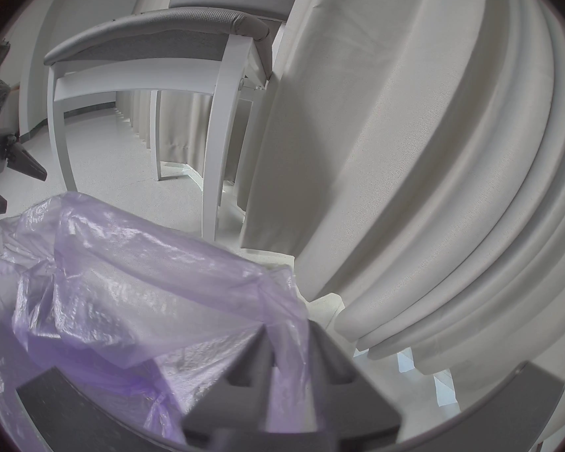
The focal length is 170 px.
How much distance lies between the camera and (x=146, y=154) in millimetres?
707

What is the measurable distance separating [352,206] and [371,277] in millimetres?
162

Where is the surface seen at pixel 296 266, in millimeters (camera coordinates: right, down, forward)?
(33, 97, 399)

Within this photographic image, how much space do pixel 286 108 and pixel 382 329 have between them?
411mm

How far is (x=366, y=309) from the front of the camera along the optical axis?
0.869 feet

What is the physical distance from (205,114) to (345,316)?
73.0 centimetres

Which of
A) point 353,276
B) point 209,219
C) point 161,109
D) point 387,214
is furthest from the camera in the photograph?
point 161,109

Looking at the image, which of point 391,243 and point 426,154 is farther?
point 391,243

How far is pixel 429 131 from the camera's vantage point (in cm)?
13.6

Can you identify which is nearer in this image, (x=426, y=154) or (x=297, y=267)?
(x=426, y=154)

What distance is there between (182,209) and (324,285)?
0.49 meters

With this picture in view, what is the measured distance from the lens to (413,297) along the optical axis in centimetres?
19.8

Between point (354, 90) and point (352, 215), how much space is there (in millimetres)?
204

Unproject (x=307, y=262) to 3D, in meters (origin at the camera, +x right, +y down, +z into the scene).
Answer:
(0.053, 0.077, 0.355)

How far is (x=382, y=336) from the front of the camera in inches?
9.73

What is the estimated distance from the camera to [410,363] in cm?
30.7

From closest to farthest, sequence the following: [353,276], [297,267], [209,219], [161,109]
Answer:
1. [209,219]
2. [353,276]
3. [297,267]
4. [161,109]

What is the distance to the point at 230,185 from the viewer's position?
2.268 feet

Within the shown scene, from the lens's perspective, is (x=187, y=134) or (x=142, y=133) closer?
(x=187, y=134)

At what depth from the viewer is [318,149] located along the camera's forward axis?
0.931 ft

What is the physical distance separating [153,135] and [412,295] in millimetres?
806

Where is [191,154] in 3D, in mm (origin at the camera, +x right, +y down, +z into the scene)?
(-380, -299, 640)

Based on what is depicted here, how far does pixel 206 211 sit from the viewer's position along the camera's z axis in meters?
0.25
